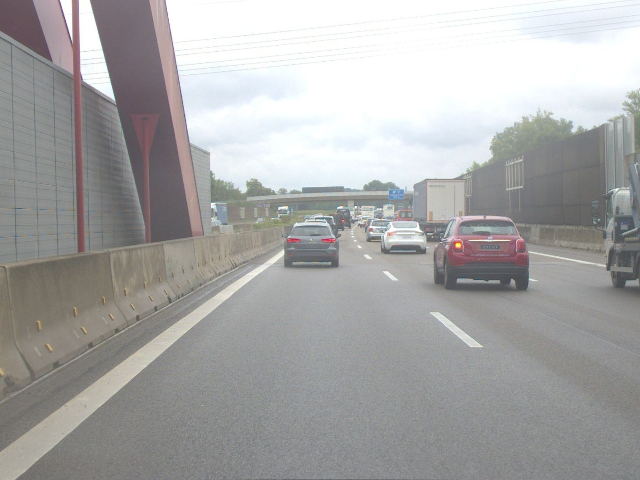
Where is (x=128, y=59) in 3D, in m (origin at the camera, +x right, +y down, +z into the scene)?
(-4.48, -4.19, 32.07)

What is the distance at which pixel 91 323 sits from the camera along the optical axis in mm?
15034

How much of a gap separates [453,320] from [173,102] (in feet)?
50.3

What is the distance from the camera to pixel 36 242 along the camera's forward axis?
985 inches

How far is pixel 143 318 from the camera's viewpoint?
60.7ft

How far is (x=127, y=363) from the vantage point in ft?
46.4

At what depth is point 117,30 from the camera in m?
31.1

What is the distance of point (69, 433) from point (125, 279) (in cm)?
834

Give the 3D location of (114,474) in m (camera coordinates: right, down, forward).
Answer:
(-1.21, 1.37, 8.08)

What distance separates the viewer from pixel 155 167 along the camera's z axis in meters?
36.6

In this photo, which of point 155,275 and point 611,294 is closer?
point 155,275

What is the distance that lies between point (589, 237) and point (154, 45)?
42344 millimetres

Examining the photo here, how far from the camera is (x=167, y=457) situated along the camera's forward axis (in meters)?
8.71

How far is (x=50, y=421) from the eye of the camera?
1003 centimetres

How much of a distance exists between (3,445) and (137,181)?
29.9m

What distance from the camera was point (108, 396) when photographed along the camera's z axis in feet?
38.0

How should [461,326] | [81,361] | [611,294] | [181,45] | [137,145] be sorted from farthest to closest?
[137,145]
[181,45]
[611,294]
[461,326]
[81,361]

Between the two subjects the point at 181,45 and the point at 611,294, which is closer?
the point at 611,294

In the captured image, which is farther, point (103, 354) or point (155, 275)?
point (155, 275)

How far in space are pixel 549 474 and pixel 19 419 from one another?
422cm

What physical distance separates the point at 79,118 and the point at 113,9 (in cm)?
259

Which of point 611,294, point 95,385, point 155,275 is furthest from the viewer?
point 611,294

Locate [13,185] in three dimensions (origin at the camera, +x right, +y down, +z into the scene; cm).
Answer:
(-522, -93, 2333)
